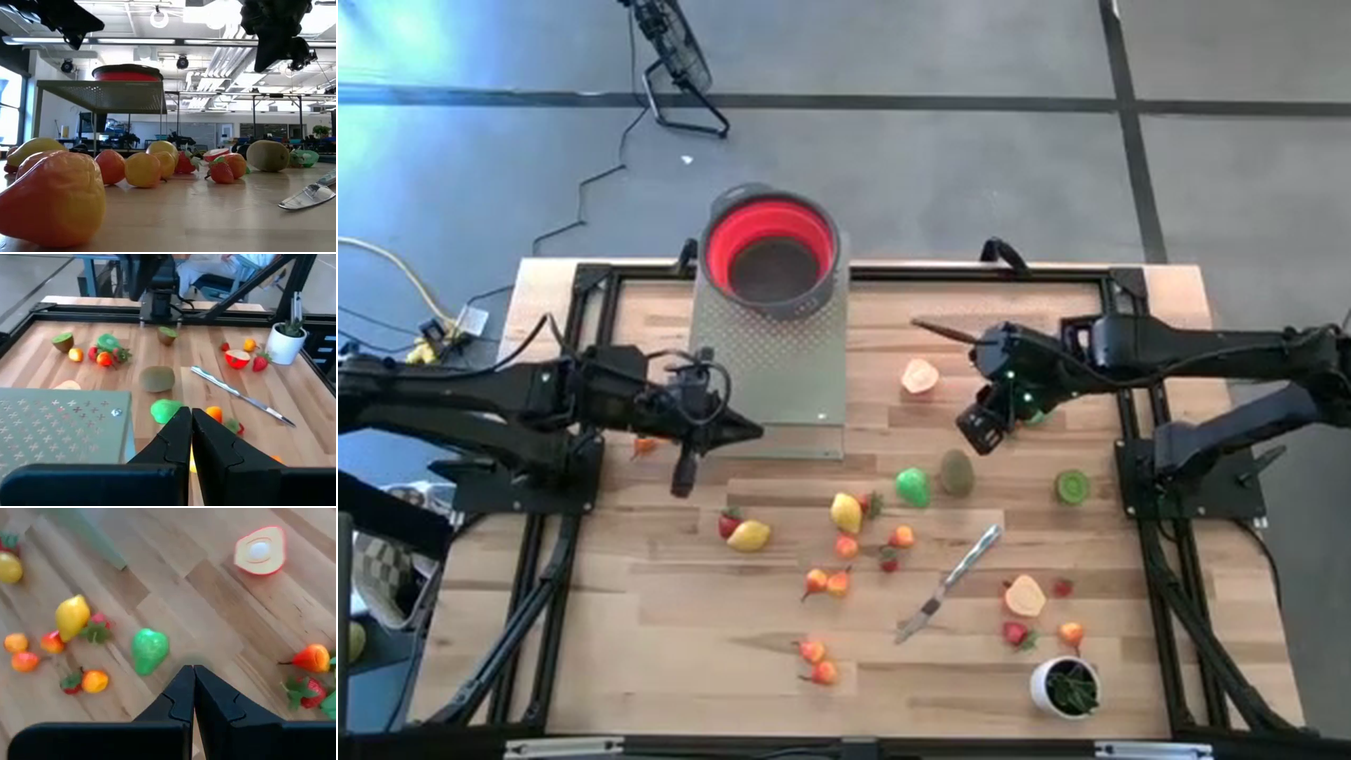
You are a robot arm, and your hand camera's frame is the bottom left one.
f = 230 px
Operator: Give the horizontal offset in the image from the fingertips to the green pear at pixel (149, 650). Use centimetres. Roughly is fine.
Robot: My estimate is 4 centimetres to the left.
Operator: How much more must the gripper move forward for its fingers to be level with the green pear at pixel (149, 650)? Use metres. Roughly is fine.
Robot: Around 0.16 metres to go.
